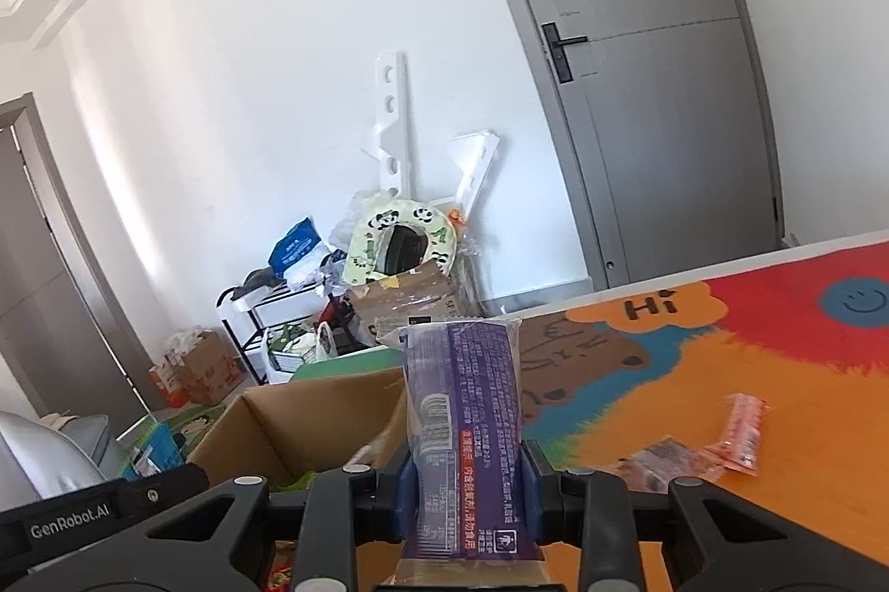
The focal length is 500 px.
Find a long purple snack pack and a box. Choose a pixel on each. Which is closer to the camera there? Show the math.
Long purple snack pack: at (459, 396), depth ≈ 14.1 cm
Box: at (294, 422), depth ≈ 35.2 cm
Depths: 14.1 < 35.2
Closer: long purple snack pack
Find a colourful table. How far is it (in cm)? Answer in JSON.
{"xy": [821, 396], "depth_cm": 29.0}
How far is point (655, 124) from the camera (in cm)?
165.4
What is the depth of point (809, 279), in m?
0.411
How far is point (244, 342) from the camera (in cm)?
225.4
